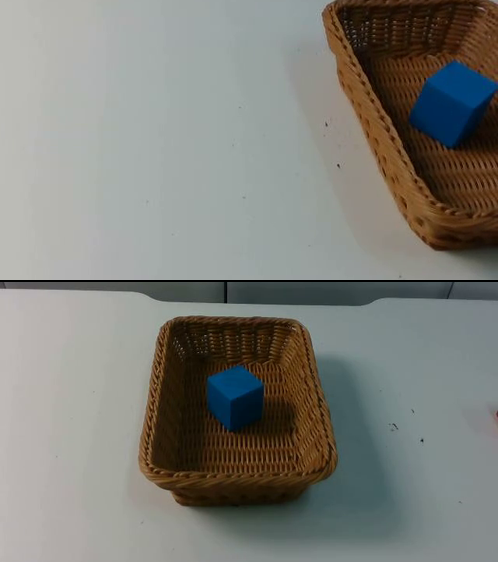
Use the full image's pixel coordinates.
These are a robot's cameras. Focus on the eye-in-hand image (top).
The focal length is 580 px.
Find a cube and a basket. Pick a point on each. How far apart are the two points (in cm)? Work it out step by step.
Cube: at (453, 103), depth ≈ 51.3 cm
Basket: at (370, 107), depth ≈ 50.0 cm
Offset in the image plane ≈ 7.6 cm
Depth offset = 51.3 - 50.0 = 1.3 cm
Straight-line distance = sqrt(offset in the image plane^2 + depth offset^2) = sqrt(7.6^2 + 1.3^2) = 7.7 cm
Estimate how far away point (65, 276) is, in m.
0.446
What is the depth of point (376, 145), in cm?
51.3
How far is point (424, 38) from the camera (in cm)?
62.9
